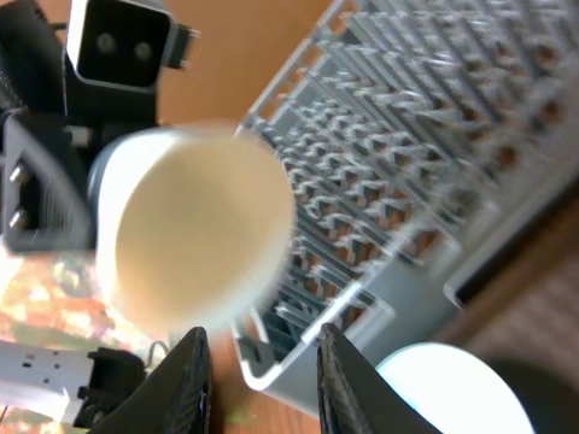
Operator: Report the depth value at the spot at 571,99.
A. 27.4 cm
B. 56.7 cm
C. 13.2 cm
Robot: A
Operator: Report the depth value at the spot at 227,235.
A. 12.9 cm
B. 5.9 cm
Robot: A
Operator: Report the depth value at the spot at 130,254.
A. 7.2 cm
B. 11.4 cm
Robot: B
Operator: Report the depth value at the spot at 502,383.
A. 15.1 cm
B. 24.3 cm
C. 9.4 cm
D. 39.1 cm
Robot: B
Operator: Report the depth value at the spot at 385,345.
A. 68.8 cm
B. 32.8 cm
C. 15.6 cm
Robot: B
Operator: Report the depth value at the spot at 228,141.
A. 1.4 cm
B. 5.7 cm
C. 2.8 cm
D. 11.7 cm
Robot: D
